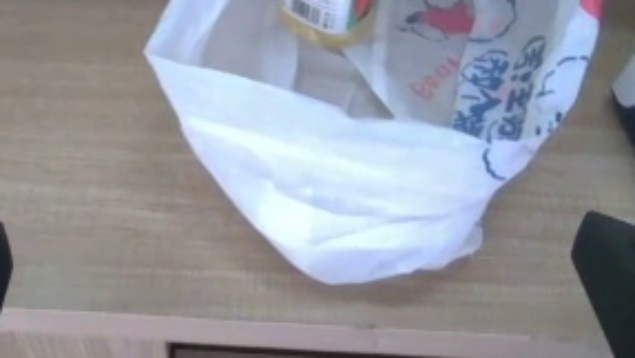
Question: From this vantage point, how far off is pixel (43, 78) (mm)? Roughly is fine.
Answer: 487 mm

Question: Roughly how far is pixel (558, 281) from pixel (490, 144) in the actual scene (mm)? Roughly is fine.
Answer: 110 mm

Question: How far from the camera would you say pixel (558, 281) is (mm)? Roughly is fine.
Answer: 431 mm

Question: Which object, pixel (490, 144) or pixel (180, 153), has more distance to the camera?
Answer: Pixel (180, 153)

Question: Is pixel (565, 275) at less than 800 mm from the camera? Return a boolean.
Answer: True

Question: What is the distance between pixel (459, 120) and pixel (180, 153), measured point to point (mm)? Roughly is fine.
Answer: 179 mm

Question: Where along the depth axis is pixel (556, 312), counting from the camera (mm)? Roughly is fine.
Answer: 417 mm

